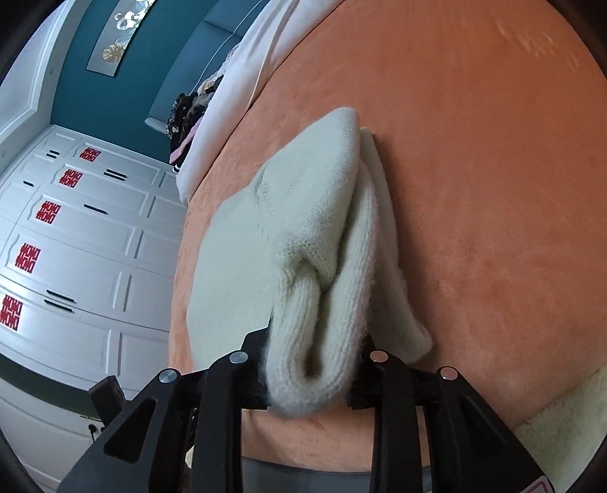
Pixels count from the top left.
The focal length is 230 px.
The spot at (x=363, y=177) closer than 20 cm to the lens? (yes/no)
Yes.
Answer this for the image: the spot at (x=478, y=370) closer to the camera than the spot at (x=410, y=87)? (yes/no)
Yes.
Pick the nearer of the spot at (x=290, y=298) and the spot at (x=438, y=179).
The spot at (x=290, y=298).
How far is the spot at (x=439, y=109) from me, looking through this camera, in cm?
13.0 cm.
how far is the spot at (x=290, y=298) from the spot at (x=410, y=87) in real life
[cm]
20.9 cm.
is the camera less than 59 cm away from the spot at (x=163, y=96)
(yes/no)
No.
Can you estimate how far the spot at (x=163, y=96) is from the spot at (x=438, y=179), in cm?
207.8 cm.
